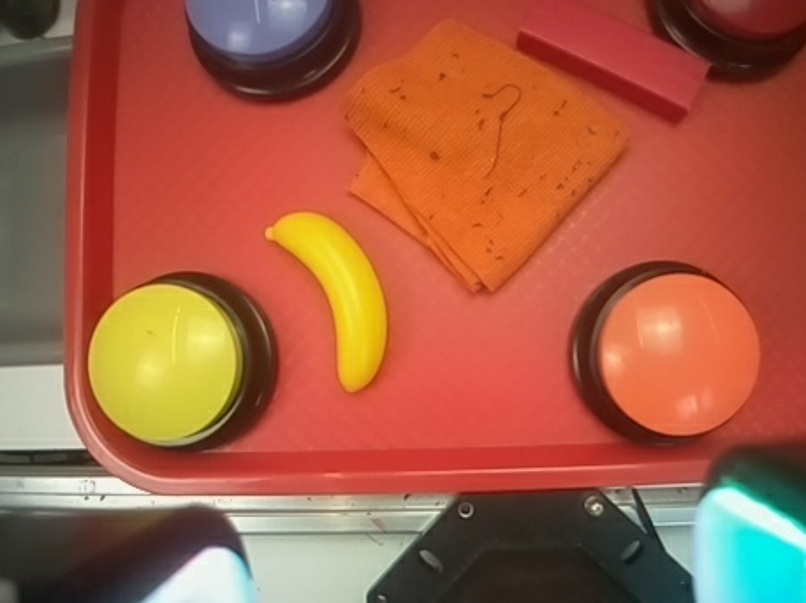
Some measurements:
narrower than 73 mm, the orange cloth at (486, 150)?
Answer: No
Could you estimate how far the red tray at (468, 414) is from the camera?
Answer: 281 mm
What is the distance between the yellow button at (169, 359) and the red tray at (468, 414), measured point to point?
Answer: 136 mm
